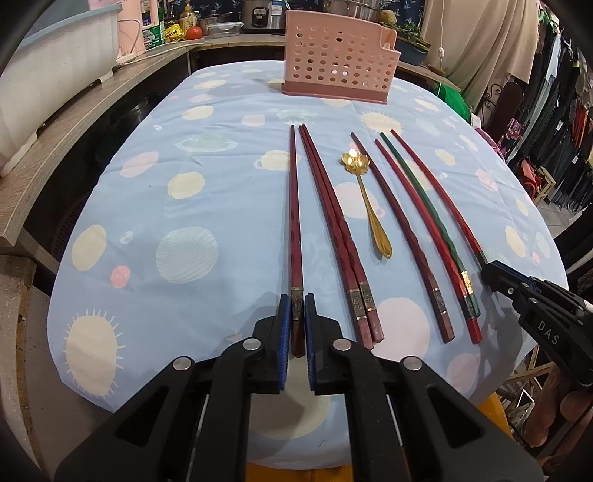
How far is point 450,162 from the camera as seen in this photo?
0.247 m

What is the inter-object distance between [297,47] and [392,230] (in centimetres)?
29.1

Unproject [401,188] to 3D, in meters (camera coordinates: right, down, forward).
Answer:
(0.102, -0.050, 0.202)

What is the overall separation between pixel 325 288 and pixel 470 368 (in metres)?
0.131

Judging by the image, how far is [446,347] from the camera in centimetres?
12.1

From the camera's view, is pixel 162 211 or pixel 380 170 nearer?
pixel 162 211

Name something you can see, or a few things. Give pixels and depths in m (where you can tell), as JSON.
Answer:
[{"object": "counter", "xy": [74, 122]}, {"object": "dark red chopstick", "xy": [295, 215], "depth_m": 0.169}, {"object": "pink basket", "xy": [339, 71], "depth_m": 0.275}, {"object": "spoon", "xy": [365, 193], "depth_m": 0.192}, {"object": "tablecloth", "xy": [193, 208], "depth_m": 0.168}]

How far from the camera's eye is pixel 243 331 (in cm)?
12.3

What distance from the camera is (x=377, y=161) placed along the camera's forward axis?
0.223 metres

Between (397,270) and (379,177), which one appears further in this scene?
(379,177)

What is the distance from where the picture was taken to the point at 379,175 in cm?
20.4

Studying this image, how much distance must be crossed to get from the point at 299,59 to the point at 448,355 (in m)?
0.391

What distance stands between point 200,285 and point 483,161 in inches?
17.27

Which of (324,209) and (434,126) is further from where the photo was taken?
(434,126)

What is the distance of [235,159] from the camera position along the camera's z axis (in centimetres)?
20.3

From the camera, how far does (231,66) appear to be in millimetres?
423

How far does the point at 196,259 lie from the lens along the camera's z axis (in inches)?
5.70

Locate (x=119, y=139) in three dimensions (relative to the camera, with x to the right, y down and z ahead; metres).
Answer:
(-0.481, -0.273, 0.429)
